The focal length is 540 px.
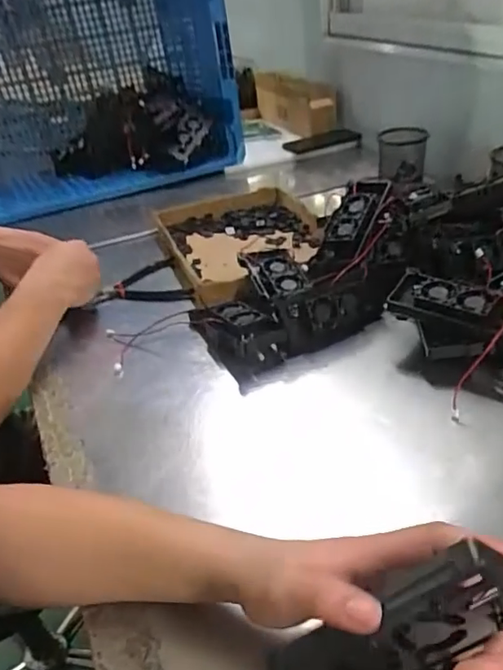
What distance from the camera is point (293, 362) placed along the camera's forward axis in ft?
2.127

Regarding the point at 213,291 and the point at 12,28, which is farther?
the point at 12,28

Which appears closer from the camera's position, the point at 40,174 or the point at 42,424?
the point at 42,424

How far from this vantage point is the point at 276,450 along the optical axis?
55.1 cm

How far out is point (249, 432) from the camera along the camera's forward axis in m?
0.566

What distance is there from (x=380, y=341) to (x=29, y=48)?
3.681 ft

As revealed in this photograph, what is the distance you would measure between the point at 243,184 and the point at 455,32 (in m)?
0.464

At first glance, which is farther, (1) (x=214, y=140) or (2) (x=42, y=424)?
(1) (x=214, y=140)

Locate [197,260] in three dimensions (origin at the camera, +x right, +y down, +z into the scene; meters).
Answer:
(-0.083, -0.109, 0.891)

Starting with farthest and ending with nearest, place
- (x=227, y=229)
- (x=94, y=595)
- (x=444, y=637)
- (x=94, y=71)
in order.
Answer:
1. (x=94, y=71)
2. (x=227, y=229)
3. (x=94, y=595)
4. (x=444, y=637)

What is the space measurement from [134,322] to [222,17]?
0.783m

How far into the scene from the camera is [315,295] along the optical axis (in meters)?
0.677

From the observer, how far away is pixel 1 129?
4.644ft

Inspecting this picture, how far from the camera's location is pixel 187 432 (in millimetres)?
565

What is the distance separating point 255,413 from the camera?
58.9cm

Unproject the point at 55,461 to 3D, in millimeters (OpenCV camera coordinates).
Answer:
(-197, 129, 541)

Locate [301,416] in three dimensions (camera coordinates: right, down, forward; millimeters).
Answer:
(54, 89, 580)

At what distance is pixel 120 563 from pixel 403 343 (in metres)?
0.442

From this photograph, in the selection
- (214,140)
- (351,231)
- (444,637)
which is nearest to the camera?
(444,637)

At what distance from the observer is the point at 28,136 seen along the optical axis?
1.426 meters

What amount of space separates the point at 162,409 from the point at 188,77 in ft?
3.416

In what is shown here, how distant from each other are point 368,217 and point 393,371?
22.7 cm

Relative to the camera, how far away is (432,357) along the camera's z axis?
0.603 m
